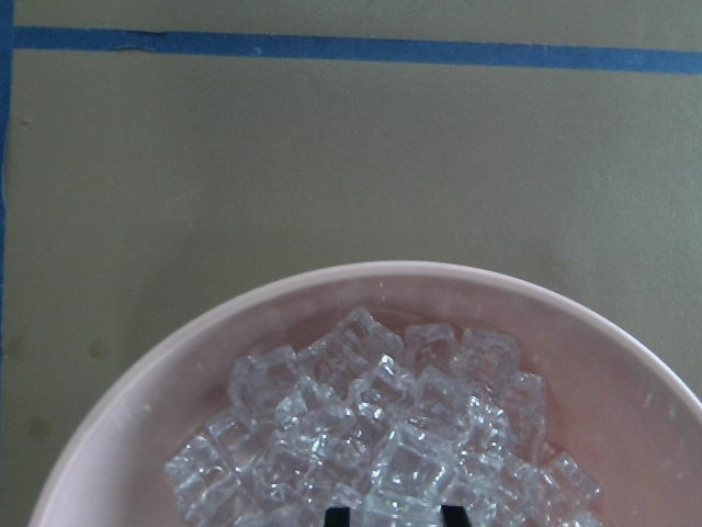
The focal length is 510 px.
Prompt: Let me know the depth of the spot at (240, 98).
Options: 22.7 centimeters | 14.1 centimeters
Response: 22.7 centimeters

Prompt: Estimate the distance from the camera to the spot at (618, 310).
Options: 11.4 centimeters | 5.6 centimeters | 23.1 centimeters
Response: 23.1 centimeters

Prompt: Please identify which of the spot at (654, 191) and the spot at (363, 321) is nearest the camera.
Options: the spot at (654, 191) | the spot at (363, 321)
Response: the spot at (363, 321)

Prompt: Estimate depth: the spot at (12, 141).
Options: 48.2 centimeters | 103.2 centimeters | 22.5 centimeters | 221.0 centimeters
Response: 22.5 centimeters

